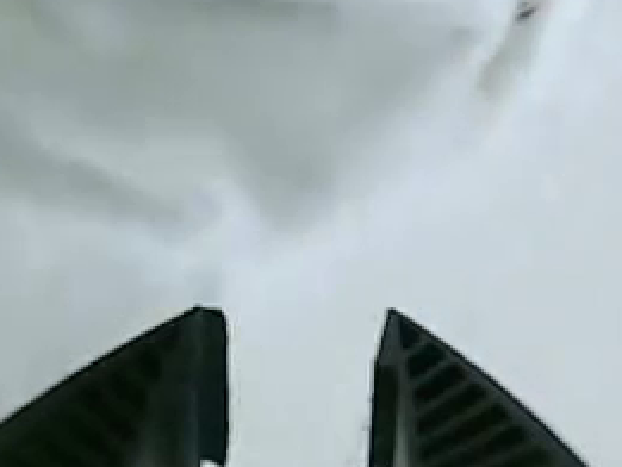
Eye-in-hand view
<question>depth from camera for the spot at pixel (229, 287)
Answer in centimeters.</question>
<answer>16.9 cm</answer>
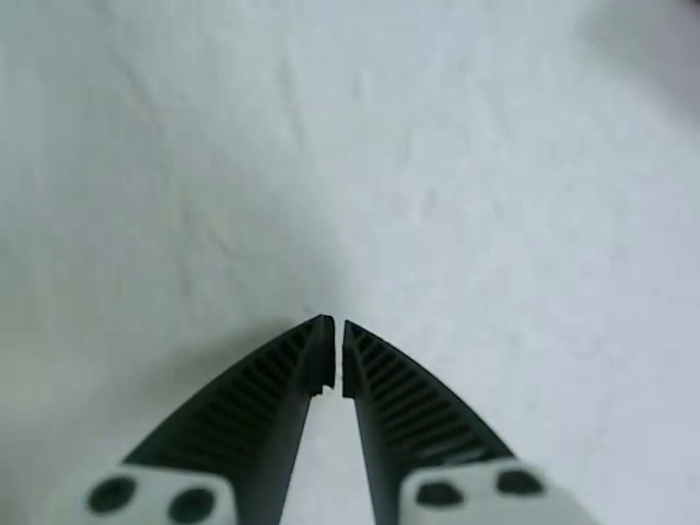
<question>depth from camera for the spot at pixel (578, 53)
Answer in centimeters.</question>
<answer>14.4 cm</answer>
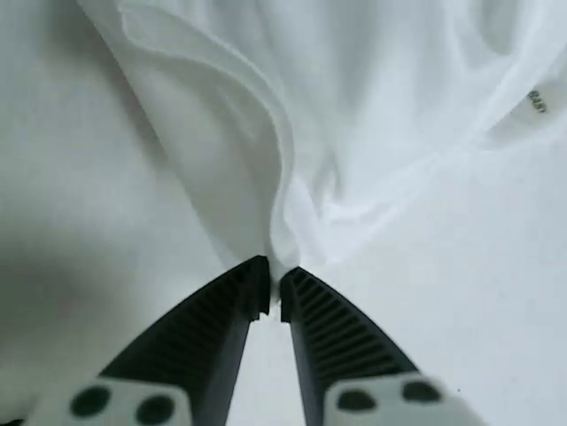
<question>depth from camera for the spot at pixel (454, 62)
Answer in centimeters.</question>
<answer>15.7 cm</answer>
